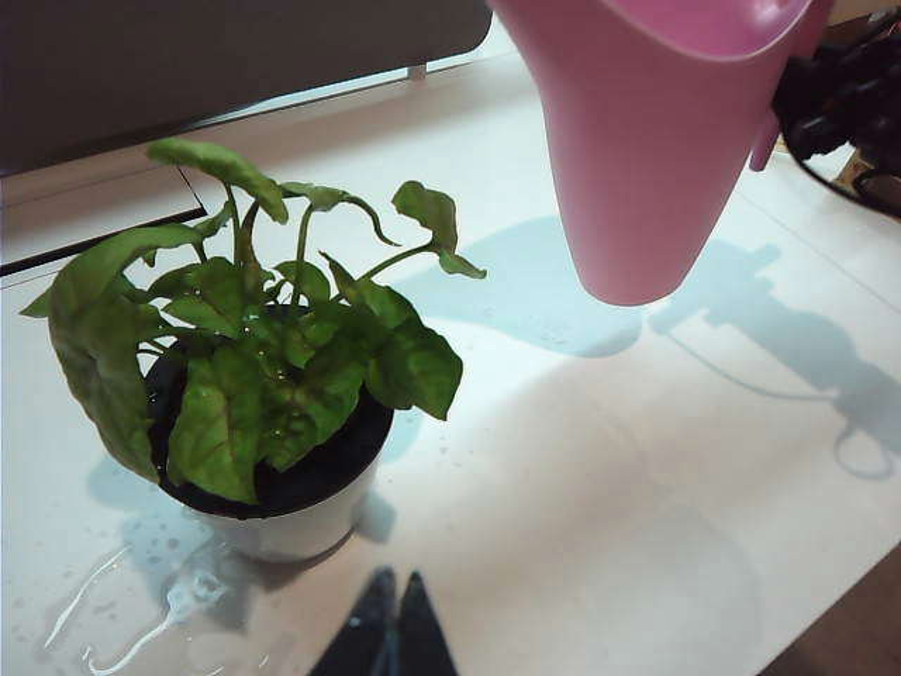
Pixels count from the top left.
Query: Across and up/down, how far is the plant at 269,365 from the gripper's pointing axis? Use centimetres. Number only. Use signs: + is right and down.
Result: -7.2, 5.8
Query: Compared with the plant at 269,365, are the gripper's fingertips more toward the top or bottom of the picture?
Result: bottom
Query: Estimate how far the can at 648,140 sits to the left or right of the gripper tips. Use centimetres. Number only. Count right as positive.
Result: 11.3
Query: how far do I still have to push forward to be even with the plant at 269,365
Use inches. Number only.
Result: 6.3
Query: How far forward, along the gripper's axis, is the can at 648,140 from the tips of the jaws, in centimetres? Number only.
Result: 31.7
